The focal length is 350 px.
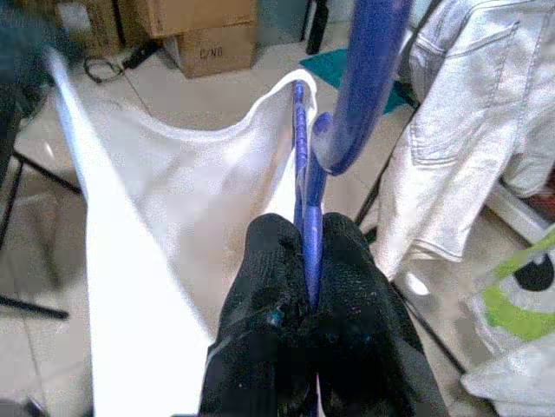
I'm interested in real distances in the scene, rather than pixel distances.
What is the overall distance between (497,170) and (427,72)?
0.648 feet

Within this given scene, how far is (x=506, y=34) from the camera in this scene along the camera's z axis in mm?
426

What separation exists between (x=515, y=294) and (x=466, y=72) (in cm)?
40.0

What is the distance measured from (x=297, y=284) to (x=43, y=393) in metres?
0.955

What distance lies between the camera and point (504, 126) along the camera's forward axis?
0.514m

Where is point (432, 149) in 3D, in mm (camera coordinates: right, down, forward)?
(211, -74, 479)

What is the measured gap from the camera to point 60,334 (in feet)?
2.749

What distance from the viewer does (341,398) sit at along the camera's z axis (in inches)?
2.31

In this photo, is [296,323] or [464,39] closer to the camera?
[296,323]

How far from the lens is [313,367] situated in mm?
62

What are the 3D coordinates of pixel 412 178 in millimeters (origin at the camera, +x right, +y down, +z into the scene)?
(189, -35, 493)

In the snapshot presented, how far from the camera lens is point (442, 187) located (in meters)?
0.521

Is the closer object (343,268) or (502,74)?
(343,268)

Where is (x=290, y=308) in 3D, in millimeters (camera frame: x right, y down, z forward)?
(2, 19, 62)

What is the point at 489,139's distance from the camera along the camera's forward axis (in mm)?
515

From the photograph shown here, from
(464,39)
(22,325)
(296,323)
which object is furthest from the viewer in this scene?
(22,325)

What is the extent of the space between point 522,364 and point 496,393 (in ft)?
0.362

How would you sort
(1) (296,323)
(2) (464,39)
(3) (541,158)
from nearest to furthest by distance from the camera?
(1) (296,323), (2) (464,39), (3) (541,158)

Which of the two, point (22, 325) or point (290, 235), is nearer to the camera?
point (290, 235)

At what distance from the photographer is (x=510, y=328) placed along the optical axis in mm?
610

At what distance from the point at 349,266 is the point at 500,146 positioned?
0.567 m

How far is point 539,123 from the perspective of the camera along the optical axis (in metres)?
0.550
